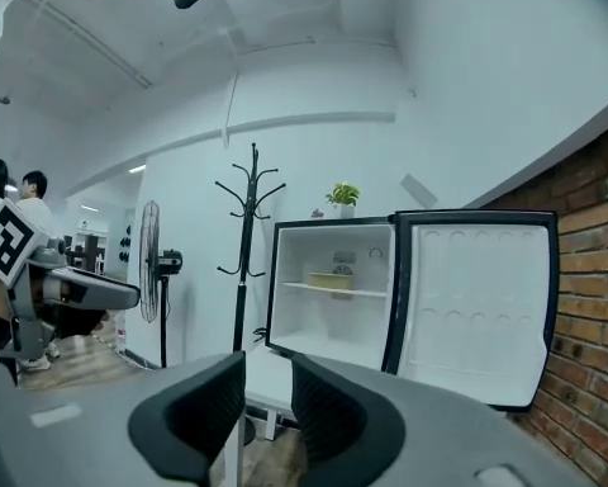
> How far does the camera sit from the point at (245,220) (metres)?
about 0.976 metres
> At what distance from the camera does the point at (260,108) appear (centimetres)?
about 128.8 centimetres
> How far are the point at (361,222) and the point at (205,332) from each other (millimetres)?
about 1250 millimetres
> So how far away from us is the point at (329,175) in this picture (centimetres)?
about 117.4 centimetres
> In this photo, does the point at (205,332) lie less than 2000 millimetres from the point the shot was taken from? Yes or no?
yes
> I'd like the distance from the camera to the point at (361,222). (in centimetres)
about 56.2 centimetres
